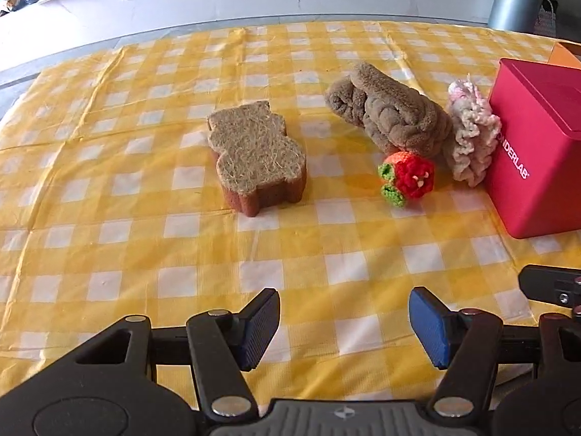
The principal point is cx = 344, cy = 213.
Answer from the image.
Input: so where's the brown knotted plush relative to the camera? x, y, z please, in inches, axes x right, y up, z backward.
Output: (1.4, 3.0, -12.4)
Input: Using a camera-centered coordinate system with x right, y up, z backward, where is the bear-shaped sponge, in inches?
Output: (-3.0, 1.7, -12.6)
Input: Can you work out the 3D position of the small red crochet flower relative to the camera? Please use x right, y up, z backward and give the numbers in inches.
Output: (2.0, 0.9, -12.0)
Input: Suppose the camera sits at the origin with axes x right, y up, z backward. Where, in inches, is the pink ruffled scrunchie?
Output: (4.6, 2.3, -12.8)
